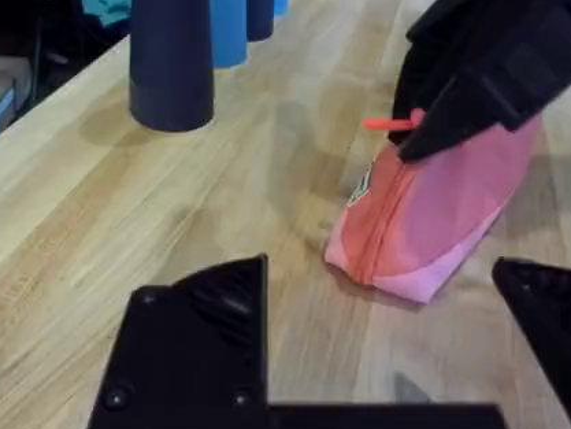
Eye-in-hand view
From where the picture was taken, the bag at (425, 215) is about 30.5 centimetres away.
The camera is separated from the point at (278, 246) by 35.1 centimetres.
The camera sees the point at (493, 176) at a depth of 34.4 centimetres.
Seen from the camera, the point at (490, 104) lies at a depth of 23.2 centimetres.
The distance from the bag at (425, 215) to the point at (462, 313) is 7.7 centimetres.
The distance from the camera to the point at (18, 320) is 28.0 centimetres.
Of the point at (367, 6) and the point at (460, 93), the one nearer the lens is the point at (460, 93).
